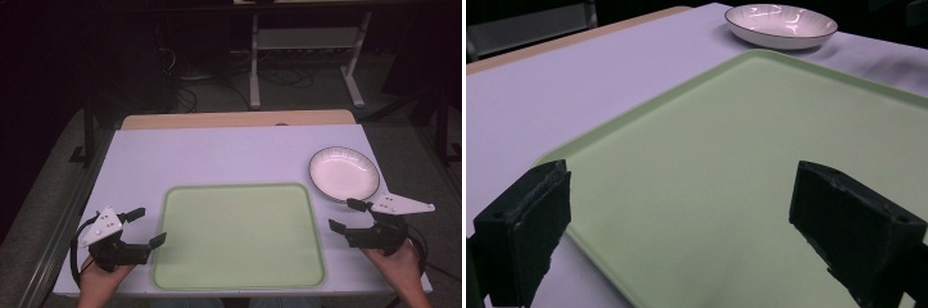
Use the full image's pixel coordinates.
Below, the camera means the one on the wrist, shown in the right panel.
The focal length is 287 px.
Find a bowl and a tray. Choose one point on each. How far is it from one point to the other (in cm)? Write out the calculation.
Bowl: at (779, 24), depth ≈ 53.2 cm
Tray: at (773, 150), depth ≈ 27.0 cm
Difference in the image plane ≈ 27.2 cm
Depth difference = 53.2 - 27.0 = 26.2 cm
Straight-line distance = sqrt(difference in the image plane^2 + depth difference^2) = sqrt(27.2^2 + 26.2^2) = 37.8 cm
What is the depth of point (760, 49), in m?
0.42
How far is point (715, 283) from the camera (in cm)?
17.9
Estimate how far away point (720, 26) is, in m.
0.53
